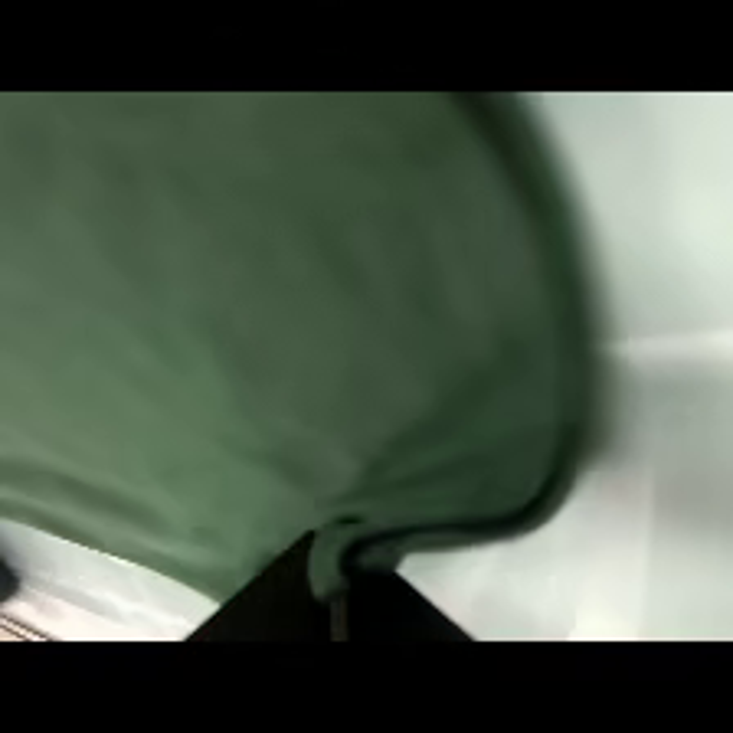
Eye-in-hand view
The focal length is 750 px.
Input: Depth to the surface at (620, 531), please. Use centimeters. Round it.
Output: About 16 centimeters
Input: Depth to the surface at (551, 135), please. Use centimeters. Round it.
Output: About 12 centimeters
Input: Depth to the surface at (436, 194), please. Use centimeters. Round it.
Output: About 14 centimeters
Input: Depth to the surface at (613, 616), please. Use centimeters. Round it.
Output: About 17 centimeters
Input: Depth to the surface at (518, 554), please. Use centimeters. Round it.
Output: About 18 centimeters
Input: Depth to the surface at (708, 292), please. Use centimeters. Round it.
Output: About 12 centimeters
